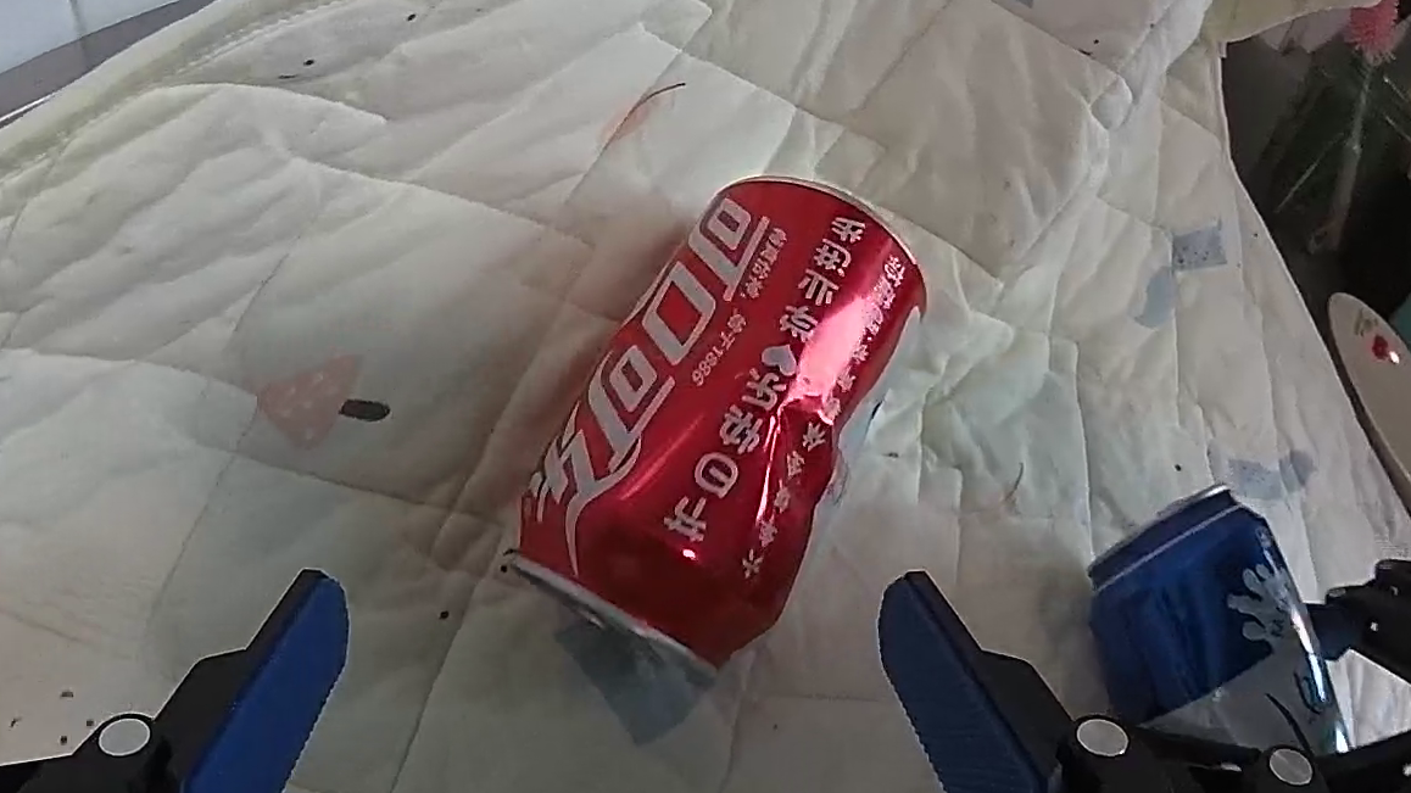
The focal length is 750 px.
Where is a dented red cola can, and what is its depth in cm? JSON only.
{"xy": [719, 433], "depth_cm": 14.3}
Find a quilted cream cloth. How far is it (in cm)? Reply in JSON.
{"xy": [244, 225], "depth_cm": 16.0}
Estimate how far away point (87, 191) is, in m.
0.126
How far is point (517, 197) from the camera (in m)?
0.199
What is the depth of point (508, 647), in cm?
17.4
